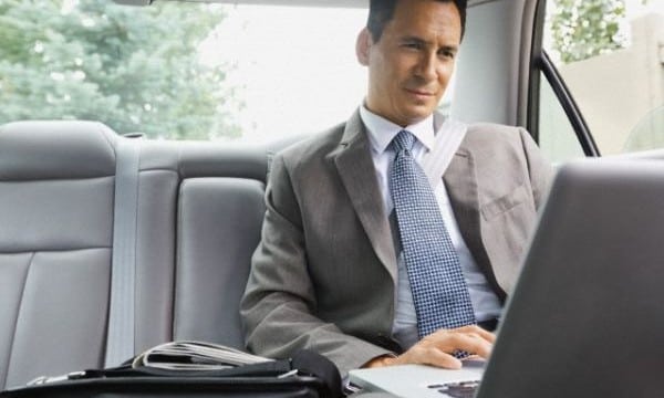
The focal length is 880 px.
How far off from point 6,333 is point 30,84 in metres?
0.83

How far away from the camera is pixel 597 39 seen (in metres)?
2.21

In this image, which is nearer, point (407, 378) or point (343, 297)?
point (407, 378)

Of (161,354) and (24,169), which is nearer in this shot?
(161,354)

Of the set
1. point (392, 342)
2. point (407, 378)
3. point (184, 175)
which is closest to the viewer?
point (407, 378)

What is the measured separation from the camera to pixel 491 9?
2.35 metres

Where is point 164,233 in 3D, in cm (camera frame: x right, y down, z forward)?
(-39, 8, 203)

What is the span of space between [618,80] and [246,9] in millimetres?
963

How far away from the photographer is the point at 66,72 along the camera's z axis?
2.57m

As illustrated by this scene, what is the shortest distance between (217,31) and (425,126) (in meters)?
0.73

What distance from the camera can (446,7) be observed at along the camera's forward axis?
1.92 metres

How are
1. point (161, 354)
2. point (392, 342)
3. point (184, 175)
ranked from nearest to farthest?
1. point (161, 354)
2. point (392, 342)
3. point (184, 175)

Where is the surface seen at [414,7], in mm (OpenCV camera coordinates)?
(178, -415, 1896)

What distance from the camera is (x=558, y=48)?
7.78 feet

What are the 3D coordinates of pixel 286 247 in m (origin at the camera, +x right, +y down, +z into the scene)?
(-0.10, 0.10, 1.83)

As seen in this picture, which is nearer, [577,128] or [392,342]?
[392,342]

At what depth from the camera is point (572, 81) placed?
7.70 ft

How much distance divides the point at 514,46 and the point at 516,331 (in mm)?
1884

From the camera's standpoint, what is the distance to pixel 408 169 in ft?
5.98

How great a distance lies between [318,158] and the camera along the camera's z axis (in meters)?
1.92

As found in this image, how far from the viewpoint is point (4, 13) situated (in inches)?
91.4

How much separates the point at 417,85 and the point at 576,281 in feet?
4.43

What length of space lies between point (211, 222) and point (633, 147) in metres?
1.04
